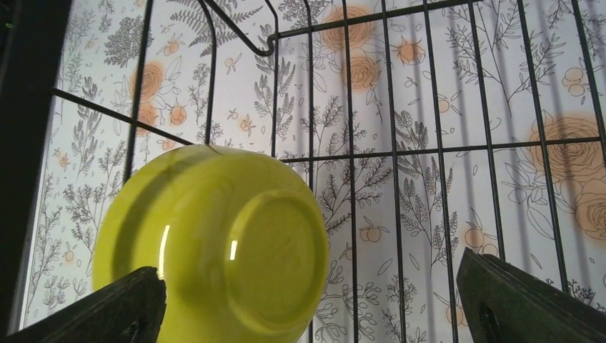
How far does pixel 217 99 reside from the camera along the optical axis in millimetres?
265

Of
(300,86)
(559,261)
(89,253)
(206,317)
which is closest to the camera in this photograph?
(206,317)

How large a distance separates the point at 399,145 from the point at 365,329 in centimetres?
12.3

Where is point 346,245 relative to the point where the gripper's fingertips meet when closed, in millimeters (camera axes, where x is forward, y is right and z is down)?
(113, 27, 14)

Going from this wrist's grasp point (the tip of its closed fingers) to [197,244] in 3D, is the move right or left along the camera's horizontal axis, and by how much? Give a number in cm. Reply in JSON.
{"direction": "left", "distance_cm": 3.9}

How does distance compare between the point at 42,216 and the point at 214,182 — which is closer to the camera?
the point at 214,182

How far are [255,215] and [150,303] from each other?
45 mm

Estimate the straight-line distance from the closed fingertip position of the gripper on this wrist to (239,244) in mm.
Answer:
31

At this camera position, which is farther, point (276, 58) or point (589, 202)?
point (276, 58)

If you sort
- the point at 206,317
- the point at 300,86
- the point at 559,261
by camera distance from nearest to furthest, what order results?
the point at 206,317 → the point at 559,261 → the point at 300,86

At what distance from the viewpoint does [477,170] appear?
194mm

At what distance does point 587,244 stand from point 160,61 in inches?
13.96

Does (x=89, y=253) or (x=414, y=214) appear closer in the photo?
(x=414, y=214)

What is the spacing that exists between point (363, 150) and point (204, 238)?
0.463 ft

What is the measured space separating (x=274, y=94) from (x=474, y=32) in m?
0.150

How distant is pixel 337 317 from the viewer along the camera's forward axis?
20.1 centimetres

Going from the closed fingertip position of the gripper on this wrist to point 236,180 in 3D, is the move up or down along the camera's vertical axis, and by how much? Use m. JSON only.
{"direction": "up", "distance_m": 0.031}

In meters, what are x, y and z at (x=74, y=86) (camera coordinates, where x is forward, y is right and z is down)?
(0.324, -0.245, -0.094)

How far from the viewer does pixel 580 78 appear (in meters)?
0.187

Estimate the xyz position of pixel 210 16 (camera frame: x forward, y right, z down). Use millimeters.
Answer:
(284, -87, -147)

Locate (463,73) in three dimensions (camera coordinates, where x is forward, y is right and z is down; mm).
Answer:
(209, 109, -69)

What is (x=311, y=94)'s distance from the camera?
239 mm

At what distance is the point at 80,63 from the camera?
1.079ft

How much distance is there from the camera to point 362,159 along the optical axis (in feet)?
0.712

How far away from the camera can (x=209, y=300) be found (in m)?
0.106

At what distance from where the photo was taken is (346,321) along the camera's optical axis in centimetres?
19.8

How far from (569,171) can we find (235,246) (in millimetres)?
196
